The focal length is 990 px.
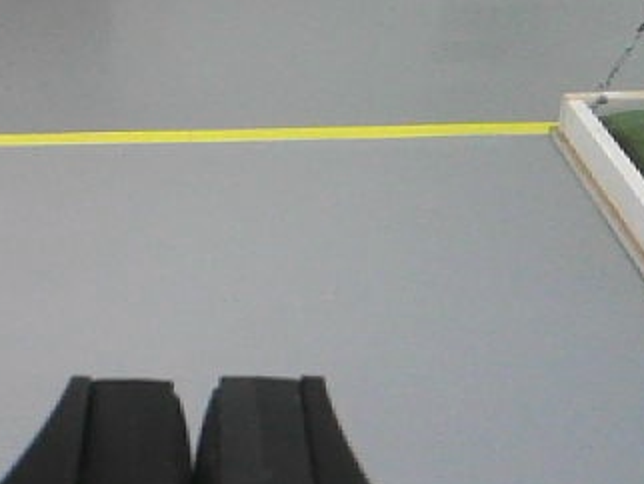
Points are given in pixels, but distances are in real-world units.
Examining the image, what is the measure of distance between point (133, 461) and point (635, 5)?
2.842 meters

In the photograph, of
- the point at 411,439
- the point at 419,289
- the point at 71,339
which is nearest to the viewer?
the point at 411,439

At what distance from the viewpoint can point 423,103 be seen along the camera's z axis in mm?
2226

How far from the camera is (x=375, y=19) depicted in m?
2.639

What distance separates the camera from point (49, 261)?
1.667 m

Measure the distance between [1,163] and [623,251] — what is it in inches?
46.34

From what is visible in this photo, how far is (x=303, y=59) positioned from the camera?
7.949ft

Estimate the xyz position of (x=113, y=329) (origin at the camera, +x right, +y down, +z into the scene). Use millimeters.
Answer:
(-324, 136, 1520)

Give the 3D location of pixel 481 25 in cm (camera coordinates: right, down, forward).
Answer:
(40.8, -56.5, 262.0)

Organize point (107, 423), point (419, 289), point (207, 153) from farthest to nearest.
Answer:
point (207, 153) > point (419, 289) > point (107, 423)

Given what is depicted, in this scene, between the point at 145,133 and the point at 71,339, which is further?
the point at 145,133

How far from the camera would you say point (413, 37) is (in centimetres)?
254.7

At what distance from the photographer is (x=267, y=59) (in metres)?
2.419

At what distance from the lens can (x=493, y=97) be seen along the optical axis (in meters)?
2.254

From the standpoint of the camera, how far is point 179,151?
78.80 inches

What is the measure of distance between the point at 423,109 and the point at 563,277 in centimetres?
64.4

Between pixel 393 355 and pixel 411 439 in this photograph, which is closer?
pixel 411 439

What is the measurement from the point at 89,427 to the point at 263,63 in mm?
2296

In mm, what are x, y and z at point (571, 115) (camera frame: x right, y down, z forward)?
(487, -253, 2029)

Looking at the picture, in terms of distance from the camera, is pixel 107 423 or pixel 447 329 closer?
pixel 107 423

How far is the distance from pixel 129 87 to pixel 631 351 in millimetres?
1271

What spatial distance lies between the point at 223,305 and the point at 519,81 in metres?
1.073

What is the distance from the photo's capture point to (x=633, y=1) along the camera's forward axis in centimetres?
278.4
